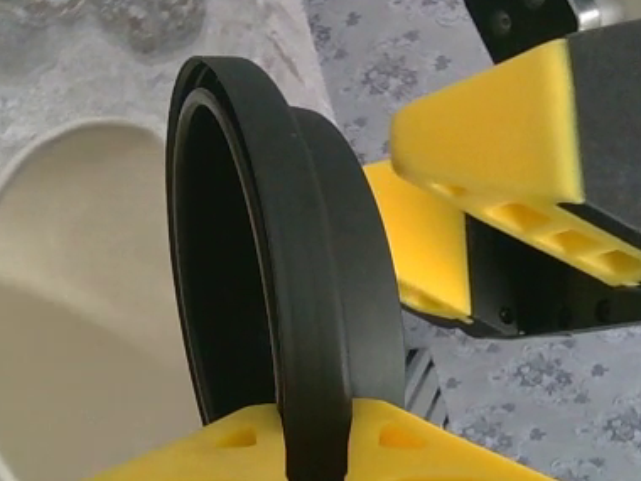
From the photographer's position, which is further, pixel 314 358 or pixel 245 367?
pixel 245 367

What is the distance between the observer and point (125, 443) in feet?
0.512

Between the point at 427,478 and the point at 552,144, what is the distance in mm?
80

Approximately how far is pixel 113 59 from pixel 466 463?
0.917 feet

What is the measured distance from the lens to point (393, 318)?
0.313ft

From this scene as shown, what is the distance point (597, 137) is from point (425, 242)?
0.082 meters

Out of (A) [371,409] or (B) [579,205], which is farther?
(B) [579,205]

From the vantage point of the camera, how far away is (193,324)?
154 millimetres

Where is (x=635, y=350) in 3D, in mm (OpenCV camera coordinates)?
(264, 92, 567)

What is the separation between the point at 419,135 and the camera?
14.2cm

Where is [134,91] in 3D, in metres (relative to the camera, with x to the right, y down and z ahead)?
(-0.090, -0.072, 0.314)

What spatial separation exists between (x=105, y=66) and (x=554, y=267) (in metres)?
0.214

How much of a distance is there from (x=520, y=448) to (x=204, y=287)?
0.558 m

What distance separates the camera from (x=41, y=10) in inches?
10.56

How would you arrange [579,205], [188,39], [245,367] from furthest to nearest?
[188,39]
[245,367]
[579,205]

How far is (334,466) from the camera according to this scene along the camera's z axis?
8.1 cm

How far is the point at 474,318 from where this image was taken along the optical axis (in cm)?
21.1

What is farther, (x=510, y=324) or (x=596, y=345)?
(x=596, y=345)

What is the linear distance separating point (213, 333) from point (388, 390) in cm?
7.0

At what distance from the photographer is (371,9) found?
1.835 ft

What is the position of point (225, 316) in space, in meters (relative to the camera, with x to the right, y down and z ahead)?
(-0.022, 0.017, 0.154)

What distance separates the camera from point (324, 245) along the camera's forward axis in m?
0.083

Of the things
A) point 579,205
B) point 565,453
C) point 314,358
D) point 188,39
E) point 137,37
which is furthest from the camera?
point 565,453
